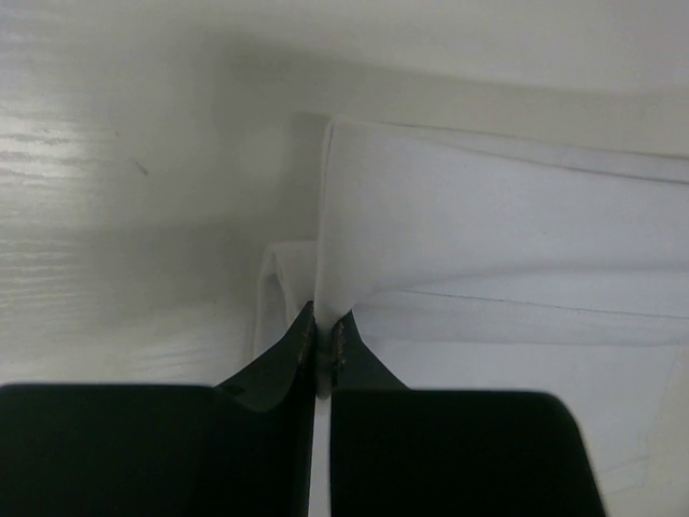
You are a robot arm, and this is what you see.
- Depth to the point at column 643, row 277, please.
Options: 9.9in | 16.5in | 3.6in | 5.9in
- 9.9in
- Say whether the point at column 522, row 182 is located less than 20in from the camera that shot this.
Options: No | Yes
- Yes
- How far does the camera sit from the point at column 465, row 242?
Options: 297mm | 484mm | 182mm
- 182mm
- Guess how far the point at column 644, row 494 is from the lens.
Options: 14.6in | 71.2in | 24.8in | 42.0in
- 14.6in
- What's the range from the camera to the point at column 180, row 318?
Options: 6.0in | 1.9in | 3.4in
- 6.0in
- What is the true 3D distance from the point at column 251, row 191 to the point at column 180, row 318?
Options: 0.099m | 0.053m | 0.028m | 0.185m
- 0.053m
